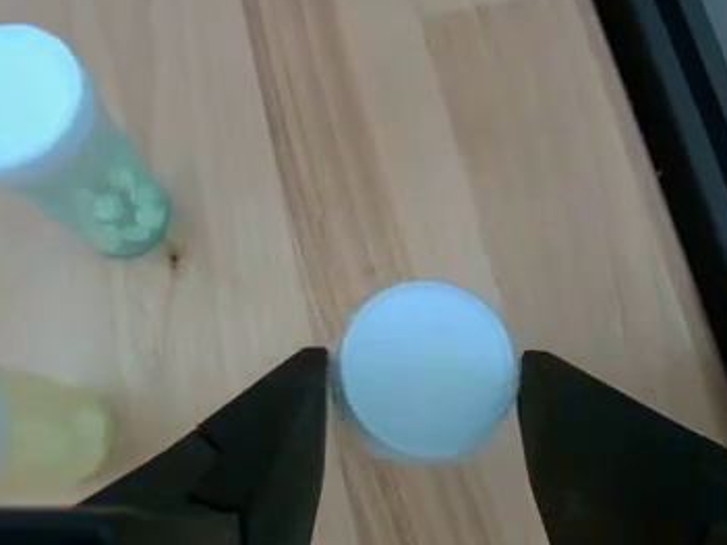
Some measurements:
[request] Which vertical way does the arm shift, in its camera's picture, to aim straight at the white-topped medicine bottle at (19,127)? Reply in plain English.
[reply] Up, in the camera frame.
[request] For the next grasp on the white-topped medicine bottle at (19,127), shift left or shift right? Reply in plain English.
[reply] Left, judging by the image.
